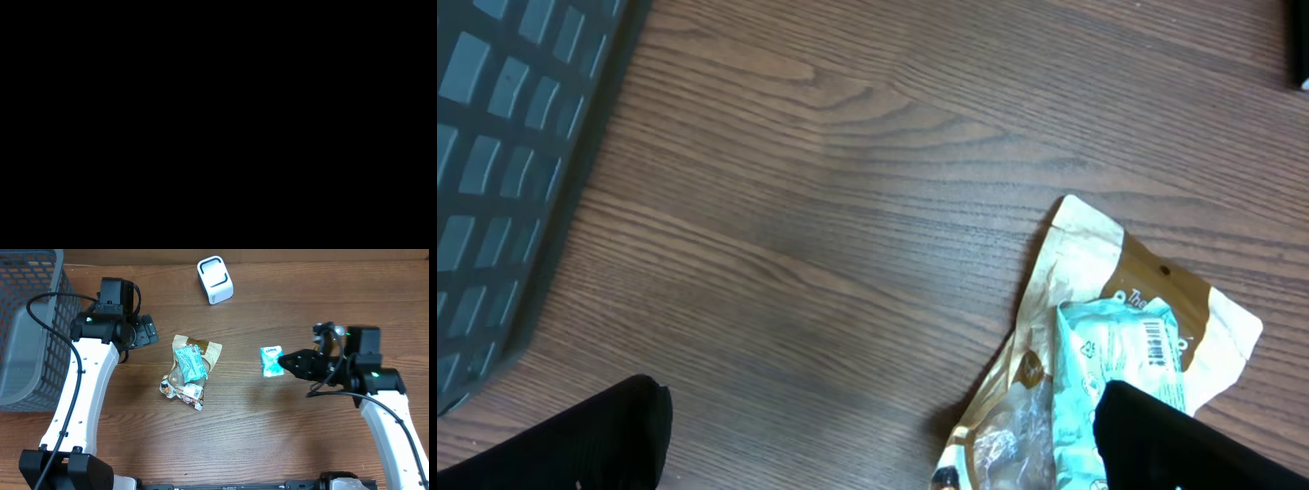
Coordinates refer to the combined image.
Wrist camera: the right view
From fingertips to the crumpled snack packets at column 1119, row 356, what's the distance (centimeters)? 19.6 centimeters
